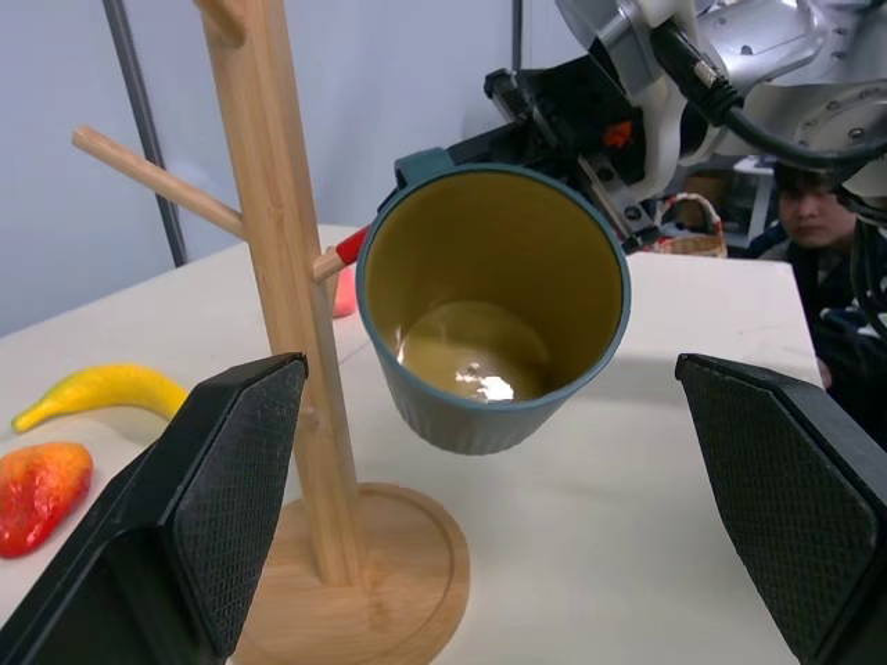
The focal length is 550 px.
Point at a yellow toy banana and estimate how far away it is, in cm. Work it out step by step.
Pixel: (97, 391)
Opposite edges: (38, 401), (183, 388)
Size in the image = √((183 − 38)² + (401 − 388)²) = 146 px
Physical size ≈ 11.6 cm
Distance = focal length × physical size ÷ size in the image = 550 × 11.6 ÷ 146 = 43.7 cm
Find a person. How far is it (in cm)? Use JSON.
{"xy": [817, 222], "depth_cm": 105.0}
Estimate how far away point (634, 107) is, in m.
0.204
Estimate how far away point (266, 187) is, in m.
0.191
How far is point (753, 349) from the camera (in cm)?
49.1
